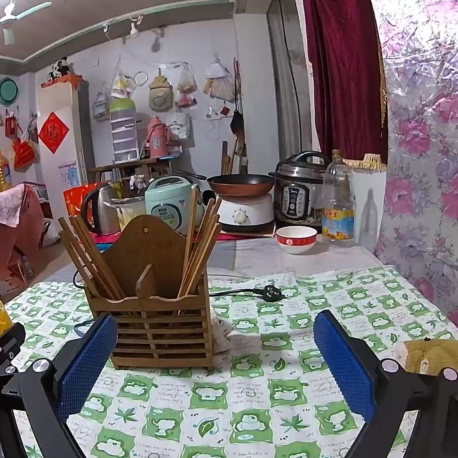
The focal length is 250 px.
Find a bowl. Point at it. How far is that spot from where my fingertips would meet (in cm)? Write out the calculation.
Where the fingertips would meet: at (217, 312), depth ≈ 12.9 cm
Bowl: at (294, 238), depth ≈ 64.1 cm
Ahead = object depth - fingertip depth = 64.1 - 12.9 = 51.2 cm
Right of the fingertips ≈ 21.0 cm
Down from the fingertips ≈ -5.3 cm
Straight-line distance = sqrt(ahead^2 + right^2 + down^2) = sqrt(51.2^2 + 21.0^2 + (-5.3)^2) = 55.6 cm
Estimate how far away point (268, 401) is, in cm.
23.1
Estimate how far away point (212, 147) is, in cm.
228.5
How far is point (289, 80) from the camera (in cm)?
184.7
